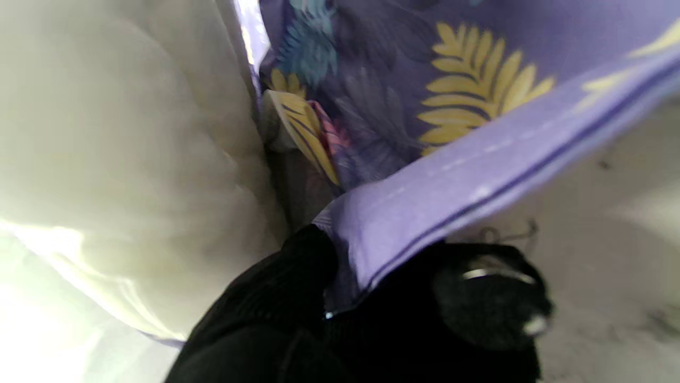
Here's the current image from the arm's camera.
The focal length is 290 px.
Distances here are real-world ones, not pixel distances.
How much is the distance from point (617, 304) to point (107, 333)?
roughly 23in
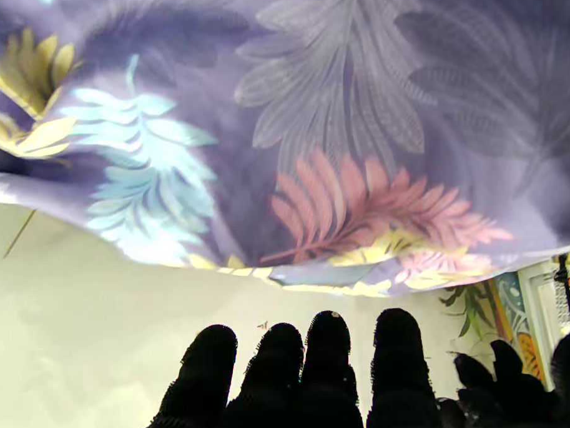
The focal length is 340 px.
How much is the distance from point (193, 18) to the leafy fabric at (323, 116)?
roughly 2in
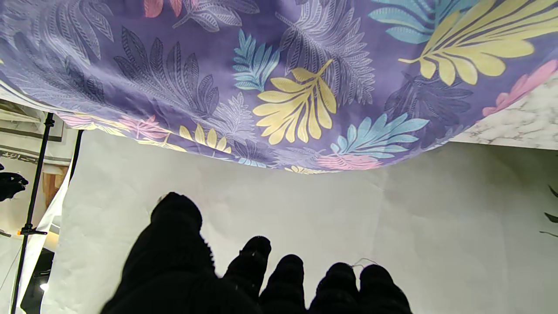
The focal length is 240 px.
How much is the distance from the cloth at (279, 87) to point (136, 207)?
roughly 29in
